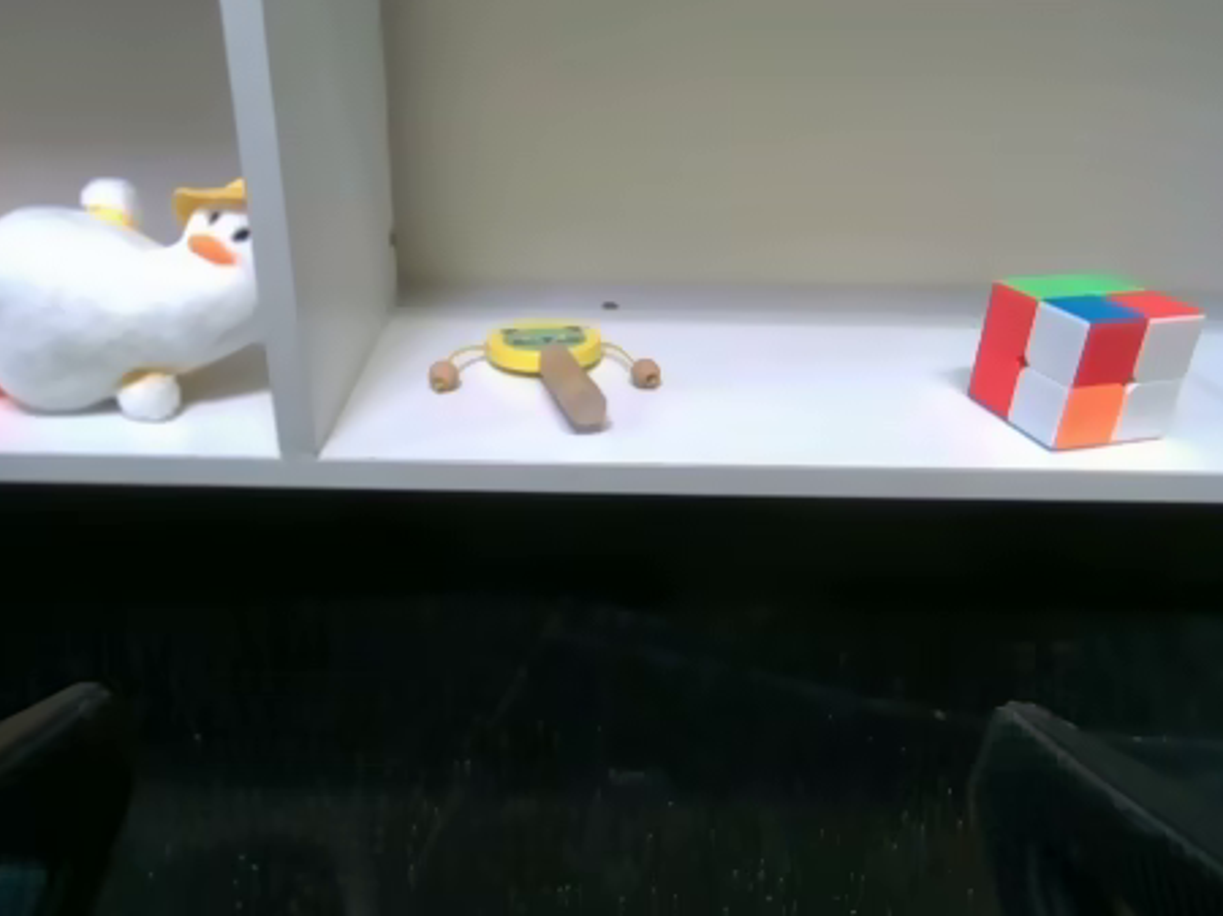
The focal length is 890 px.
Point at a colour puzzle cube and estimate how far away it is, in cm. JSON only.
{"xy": [1085, 335], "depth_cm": 29.6}
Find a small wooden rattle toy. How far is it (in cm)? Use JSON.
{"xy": [547, 349], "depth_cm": 37.8}
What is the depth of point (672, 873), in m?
0.270
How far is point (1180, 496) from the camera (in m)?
0.309
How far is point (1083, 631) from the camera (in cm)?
36.6
